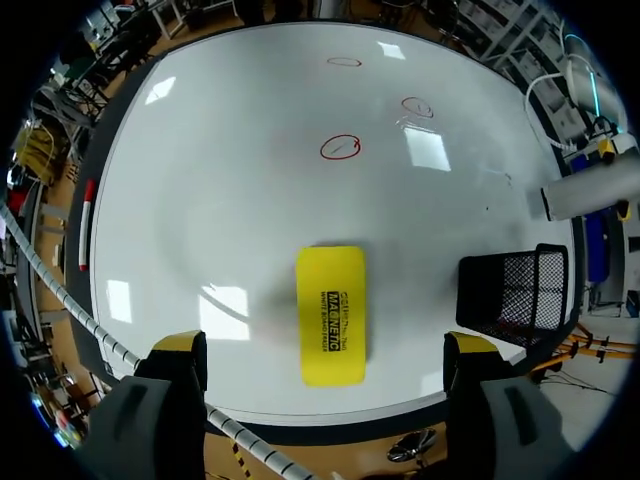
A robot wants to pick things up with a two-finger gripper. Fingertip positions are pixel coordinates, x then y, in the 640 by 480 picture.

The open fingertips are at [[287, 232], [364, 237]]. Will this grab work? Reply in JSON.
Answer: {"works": false, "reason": "slips"}

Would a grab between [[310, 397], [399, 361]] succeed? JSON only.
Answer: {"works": false, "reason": "slips"}

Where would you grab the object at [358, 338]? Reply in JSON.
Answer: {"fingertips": [[286, 317], [372, 313]]}

